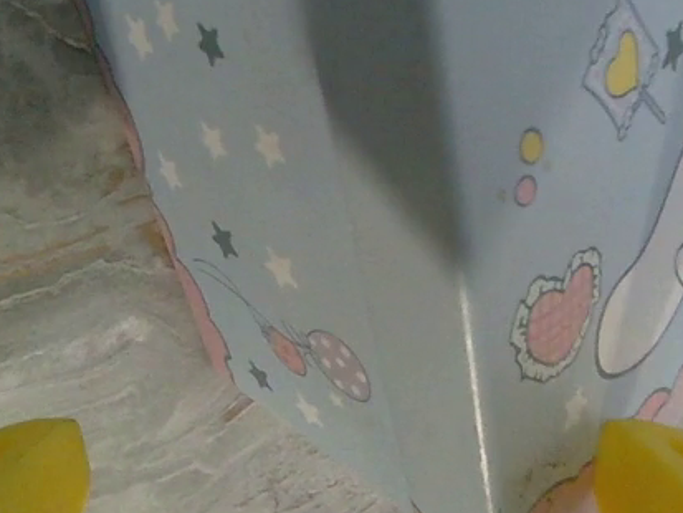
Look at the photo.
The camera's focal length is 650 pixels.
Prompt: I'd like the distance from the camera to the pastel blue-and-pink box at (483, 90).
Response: 0.053m.

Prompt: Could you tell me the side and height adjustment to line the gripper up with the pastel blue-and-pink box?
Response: 0.012m to the right, then 0.058m up.

